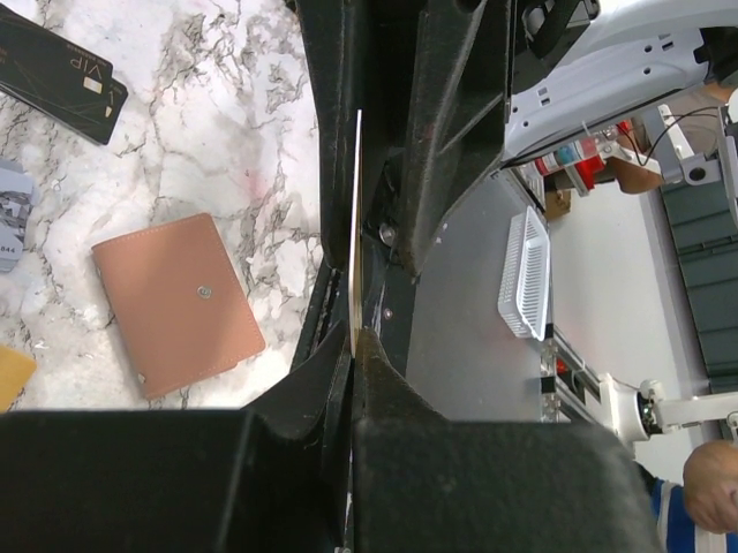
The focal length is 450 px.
Moving the black card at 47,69 horizontally to reach the tan card holder at 173,288: right or left? -> Right.
Which is it in the photo: is the tan card holder at 173,288 up or down from the black card? -> Down.
